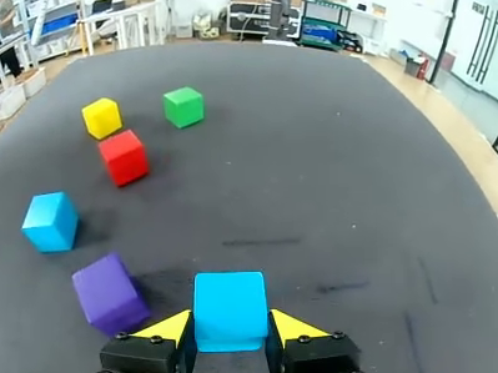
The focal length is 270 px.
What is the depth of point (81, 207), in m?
0.184
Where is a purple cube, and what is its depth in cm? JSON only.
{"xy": [110, 292], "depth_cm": 11.5}
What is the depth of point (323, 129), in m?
0.268
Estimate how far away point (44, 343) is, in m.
0.117
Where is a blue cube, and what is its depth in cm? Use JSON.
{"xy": [230, 311], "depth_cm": 10.3}
